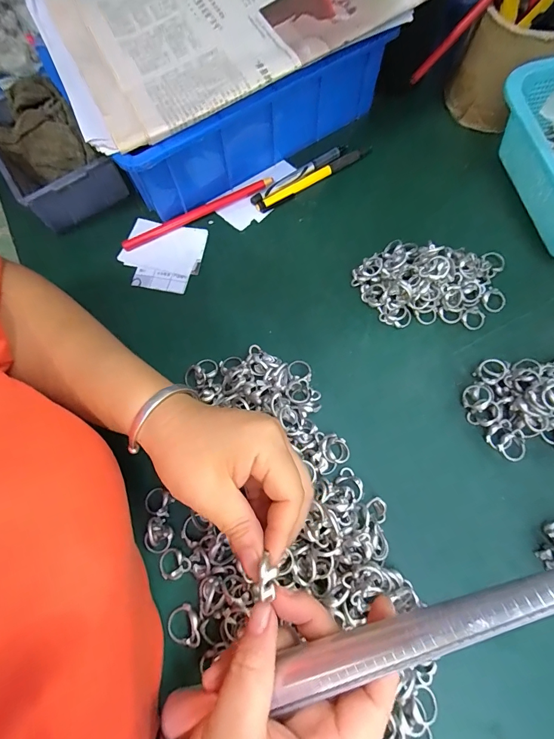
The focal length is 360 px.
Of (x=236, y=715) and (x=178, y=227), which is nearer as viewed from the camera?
(x=236, y=715)

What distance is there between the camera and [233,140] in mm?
333

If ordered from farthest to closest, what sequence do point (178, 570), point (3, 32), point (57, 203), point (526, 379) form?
point (3, 32)
point (57, 203)
point (526, 379)
point (178, 570)

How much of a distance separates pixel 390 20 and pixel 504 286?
0.794ft

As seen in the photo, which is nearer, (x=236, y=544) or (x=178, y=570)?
(x=236, y=544)

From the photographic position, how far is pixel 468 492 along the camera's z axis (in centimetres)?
29.1

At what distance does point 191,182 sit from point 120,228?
3.55 inches

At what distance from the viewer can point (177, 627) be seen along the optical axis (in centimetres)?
26.2

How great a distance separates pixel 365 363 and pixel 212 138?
0.782 feet

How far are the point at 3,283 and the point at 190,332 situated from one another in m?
0.141

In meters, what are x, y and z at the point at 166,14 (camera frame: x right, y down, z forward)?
(-0.100, -0.321, 0.327)

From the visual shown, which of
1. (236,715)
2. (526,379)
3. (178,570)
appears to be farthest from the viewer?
(526,379)

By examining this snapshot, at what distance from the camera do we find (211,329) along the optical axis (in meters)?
0.336

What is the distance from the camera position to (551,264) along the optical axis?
0.345 metres

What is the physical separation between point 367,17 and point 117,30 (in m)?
0.230

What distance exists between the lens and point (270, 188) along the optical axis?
374 mm

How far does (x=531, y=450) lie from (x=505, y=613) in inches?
7.44

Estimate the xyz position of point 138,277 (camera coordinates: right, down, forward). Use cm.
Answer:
(-13.8, -9.2, 36.0)

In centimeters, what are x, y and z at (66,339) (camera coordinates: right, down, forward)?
(-13.8, -1.9, 23.7)

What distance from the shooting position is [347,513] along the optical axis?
270 millimetres

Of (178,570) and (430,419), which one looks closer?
(178,570)

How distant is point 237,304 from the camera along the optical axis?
34.3 centimetres

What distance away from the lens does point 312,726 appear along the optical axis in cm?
16.6
